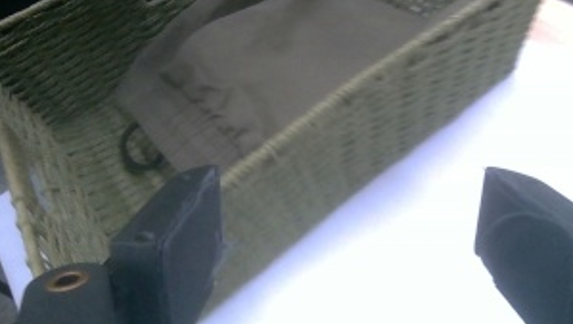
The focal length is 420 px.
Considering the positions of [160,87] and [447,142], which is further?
[160,87]

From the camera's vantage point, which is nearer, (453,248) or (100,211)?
(453,248)

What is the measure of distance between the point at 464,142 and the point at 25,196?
32.0cm

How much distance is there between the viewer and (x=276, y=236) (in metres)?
0.293

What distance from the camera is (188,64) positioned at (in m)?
0.410

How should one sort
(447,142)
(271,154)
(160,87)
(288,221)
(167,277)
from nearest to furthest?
(167,277) < (271,154) < (288,221) < (447,142) < (160,87)

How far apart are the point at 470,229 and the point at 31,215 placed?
0.952 ft

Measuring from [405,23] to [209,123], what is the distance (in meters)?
0.222

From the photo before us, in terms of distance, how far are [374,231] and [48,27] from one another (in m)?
0.327

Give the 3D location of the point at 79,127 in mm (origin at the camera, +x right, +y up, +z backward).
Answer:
(-209, 35, -434)

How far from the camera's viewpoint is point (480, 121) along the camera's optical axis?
1.138 ft

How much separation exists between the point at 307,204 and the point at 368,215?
57mm

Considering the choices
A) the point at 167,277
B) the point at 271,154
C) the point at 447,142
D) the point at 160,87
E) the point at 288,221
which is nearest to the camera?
the point at 167,277

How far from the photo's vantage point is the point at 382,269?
0.295m

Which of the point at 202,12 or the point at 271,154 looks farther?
the point at 202,12

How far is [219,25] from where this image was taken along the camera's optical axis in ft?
1.392

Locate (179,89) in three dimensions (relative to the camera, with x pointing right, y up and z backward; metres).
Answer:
(-0.101, 0.069, -0.404)

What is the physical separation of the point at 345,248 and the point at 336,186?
1.85 inches

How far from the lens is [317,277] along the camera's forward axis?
0.988ft

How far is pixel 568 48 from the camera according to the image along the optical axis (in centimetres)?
38.2

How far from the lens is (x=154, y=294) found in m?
0.069

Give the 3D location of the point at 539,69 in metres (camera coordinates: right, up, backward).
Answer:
(0.231, 0.084, -0.366)

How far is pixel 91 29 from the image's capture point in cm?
39.4
